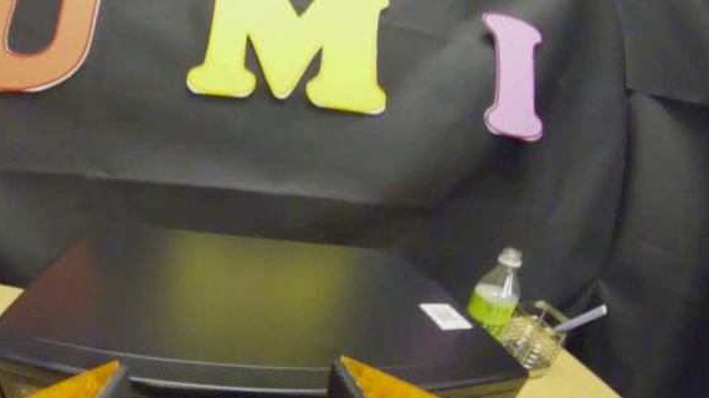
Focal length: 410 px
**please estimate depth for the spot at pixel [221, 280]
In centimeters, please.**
26.3 cm

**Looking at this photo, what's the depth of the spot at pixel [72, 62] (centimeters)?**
48.2 cm

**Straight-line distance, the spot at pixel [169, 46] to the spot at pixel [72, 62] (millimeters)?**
157 mm

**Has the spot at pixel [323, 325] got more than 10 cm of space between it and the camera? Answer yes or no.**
yes

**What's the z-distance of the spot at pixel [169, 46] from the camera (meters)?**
0.542 m

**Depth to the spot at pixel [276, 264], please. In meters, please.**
0.316 m

